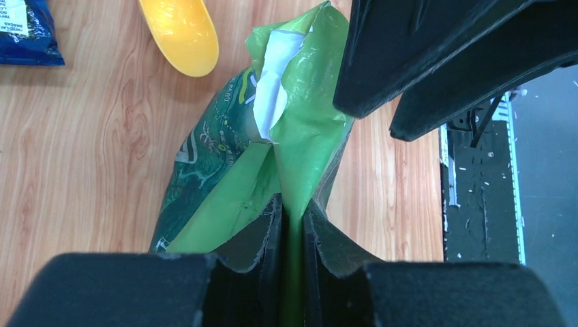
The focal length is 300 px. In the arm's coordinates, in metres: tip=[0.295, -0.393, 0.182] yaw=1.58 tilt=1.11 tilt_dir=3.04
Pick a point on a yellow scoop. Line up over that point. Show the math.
Yellow scoop: pixel (179, 22)
Where the gripper would land: (291, 200)
Gap right in the picture ≈ -0.087 m
Gap up in the picture ≈ 0.190 m
Picture right, in the arm's axes = (cos(yaw), sin(yaw)) = (cos(1.58), sin(1.58)) = (-0.009, 1.000)
Picture up, in the arm's axes = (-sin(yaw), cos(yaw)) = (-1.000, -0.009)
Move = gap right · picture right + gap up · picture up = -0.087 · (-0.009, 1.000) + 0.190 · (-1.000, -0.009) = (-0.189, -0.089) m
Target = tip + move = (0.295, -0.393) + (-0.189, -0.089) = (0.106, -0.482) m
Length of the move = √((-0.189)² + (-0.089)²) = 0.209 m
Lined up before moving (within 0.02 m)? 0.209 ≥ 0.02, so no
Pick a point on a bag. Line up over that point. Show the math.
Bag: pixel (28, 47)
Where the gripper would land: (291, 200)
Gap right in the picture ≈ -0.194 m
Gap up in the picture ≈ 0.127 m
Picture right, in the arm's axes = (cos(yaw), sin(yaw)) = (cos(1.58), sin(1.58)) = (-0.009, 1.000)
Picture up, in the arm's axes = (-sin(yaw), cos(yaw)) = (-1.000, -0.009)
Move = gap right · picture right + gap up · picture up = -0.194 · (-0.009, 1.000) + 0.127 · (-1.000, -0.009) = (-0.125, -0.195) m
Target = tip + move = (0.295, -0.393) + (-0.125, -0.195) = (0.170, -0.588) m
Length of the move = √((-0.125)² + (-0.195)²) = 0.232 m
Lined up before moving (within 0.02 m)? 0.232 ≥ 0.02, so no
